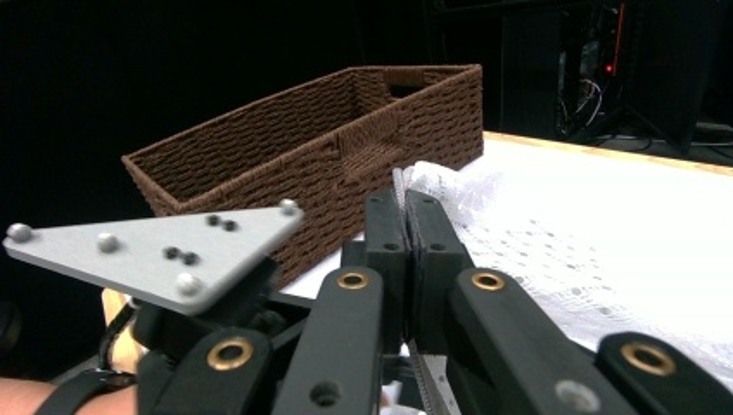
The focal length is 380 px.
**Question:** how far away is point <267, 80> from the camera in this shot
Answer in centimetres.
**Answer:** ~120.4 centimetres.

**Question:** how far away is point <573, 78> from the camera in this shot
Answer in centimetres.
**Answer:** ~166.5 centimetres.

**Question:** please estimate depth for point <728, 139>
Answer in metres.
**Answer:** ~1.511 metres.

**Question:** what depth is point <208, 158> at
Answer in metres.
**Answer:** ~0.535 metres.

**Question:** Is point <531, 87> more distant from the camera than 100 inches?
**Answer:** No.

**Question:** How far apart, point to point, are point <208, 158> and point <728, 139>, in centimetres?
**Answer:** ~196.4 centimetres.

